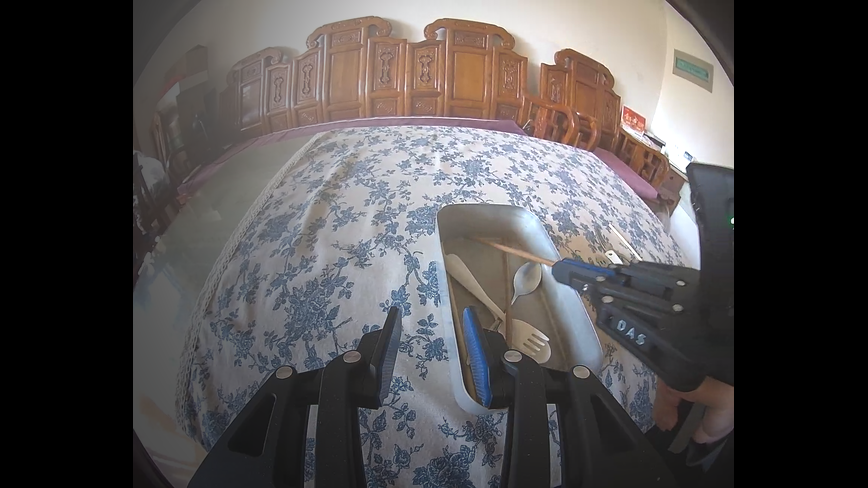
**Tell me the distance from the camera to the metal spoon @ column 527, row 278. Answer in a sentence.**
The metal spoon @ column 527, row 278 sits 0.24 m from the camera.

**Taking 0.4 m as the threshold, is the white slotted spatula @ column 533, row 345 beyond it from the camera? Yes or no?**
no

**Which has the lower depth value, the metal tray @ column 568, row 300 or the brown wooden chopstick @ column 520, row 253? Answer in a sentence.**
The metal tray @ column 568, row 300 and the brown wooden chopstick @ column 520, row 253 differ in depth, and the closer of them is the metal tray.

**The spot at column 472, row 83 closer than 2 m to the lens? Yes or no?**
yes

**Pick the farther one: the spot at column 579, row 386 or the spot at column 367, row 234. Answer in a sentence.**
From the camera's viewpoint, the farther of the spot at column 579, row 386 and the spot at column 367, row 234 is the spot at column 367, row 234.

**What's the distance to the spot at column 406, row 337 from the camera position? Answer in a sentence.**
The distance from the camera to the spot at column 406, row 337 comes out to 0.20 m.

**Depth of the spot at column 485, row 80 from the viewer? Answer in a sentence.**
The depth at the spot at column 485, row 80 is 1.01 m.

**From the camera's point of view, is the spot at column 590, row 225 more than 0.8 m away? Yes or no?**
no

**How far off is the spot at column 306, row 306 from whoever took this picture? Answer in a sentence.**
Measured from the camera, the spot at column 306, row 306 is 0.22 m away.

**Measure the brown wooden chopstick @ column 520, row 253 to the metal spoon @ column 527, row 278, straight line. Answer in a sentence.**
Measured in 3D, the distance from the brown wooden chopstick @ column 520, row 253 to the metal spoon @ column 527, row 278 is 0.03 m.

